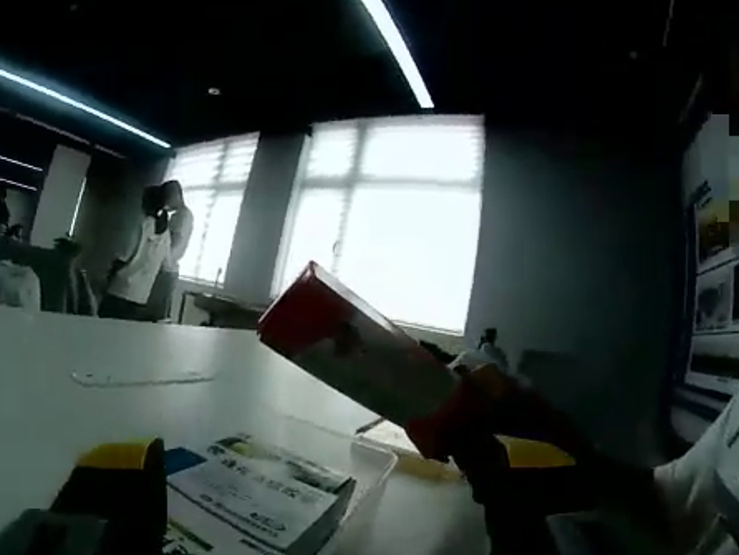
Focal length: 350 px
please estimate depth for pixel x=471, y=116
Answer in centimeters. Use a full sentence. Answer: The range from the camera to pixel x=471, y=116 is 276.3 cm.
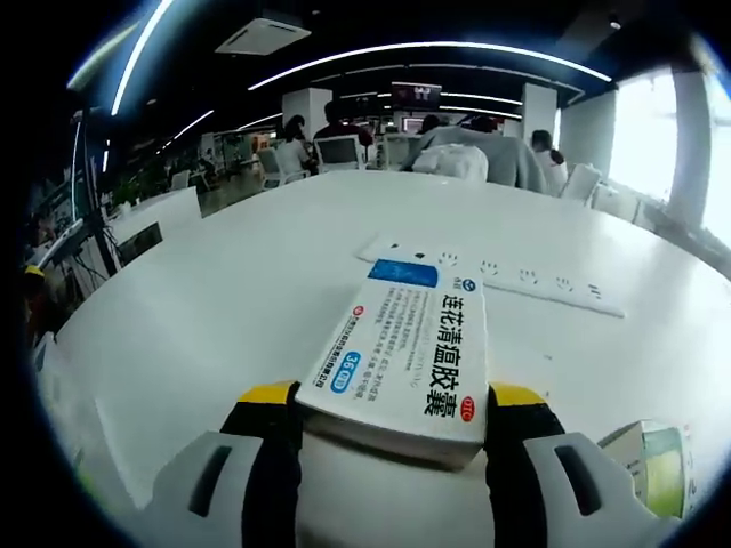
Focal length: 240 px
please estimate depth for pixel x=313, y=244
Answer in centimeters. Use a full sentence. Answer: The range from the camera to pixel x=313, y=244 is 27.9 cm.
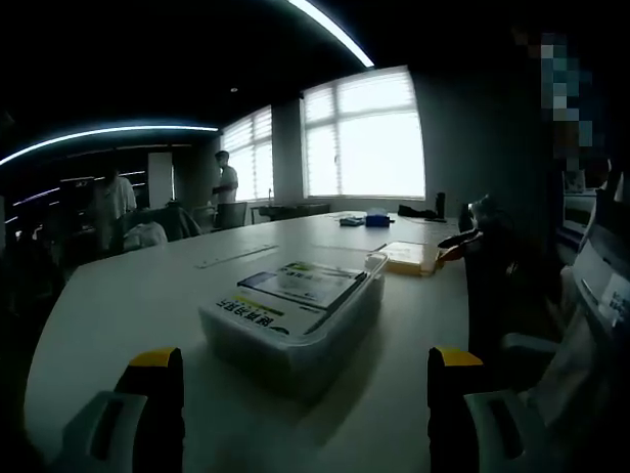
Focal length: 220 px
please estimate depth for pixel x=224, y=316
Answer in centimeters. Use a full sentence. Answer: The range from the camera to pixel x=224, y=316 is 16.7 cm.
